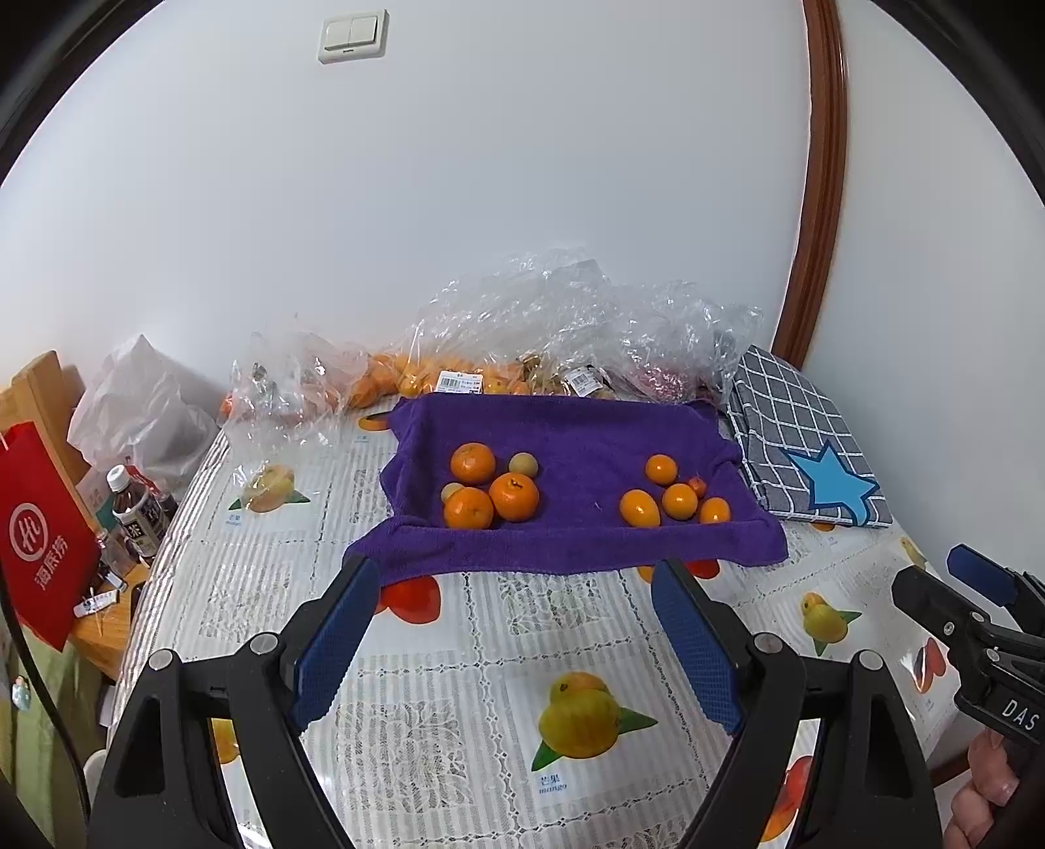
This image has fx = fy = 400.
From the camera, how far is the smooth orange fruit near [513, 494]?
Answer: Its depth is about 333mm.
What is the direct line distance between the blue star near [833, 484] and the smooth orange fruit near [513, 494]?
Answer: It comes to 412mm.
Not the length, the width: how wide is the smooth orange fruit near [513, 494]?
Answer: 39mm, roughly.
